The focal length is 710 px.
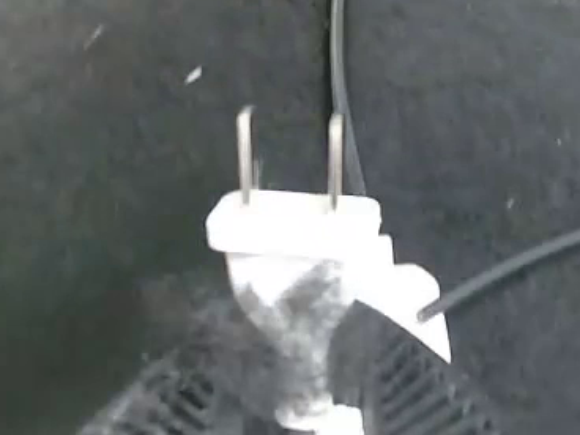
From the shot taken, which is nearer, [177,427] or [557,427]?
[177,427]

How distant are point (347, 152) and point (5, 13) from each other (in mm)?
76

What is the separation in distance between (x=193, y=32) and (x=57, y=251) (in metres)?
0.06

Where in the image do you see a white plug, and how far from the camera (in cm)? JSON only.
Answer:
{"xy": [293, 241], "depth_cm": 11.1}

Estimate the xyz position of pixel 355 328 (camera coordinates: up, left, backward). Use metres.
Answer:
(-0.019, -0.011, -0.119)

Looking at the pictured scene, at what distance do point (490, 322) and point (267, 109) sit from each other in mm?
72

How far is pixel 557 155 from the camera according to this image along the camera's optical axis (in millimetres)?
160

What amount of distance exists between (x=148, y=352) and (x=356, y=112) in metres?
0.07

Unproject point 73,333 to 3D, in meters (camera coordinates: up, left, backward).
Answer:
(-0.026, 0.048, -0.164)

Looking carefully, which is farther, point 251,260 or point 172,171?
point 172,171

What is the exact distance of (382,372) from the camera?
0.11 m

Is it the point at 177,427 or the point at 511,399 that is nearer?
the point at 177,427

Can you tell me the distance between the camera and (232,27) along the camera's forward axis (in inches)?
6.09

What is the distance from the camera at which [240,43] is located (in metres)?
0.15

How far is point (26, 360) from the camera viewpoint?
0.16 metres

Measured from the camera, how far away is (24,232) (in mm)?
160

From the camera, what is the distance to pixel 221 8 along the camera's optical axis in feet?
0.51

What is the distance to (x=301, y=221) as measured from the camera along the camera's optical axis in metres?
0.11
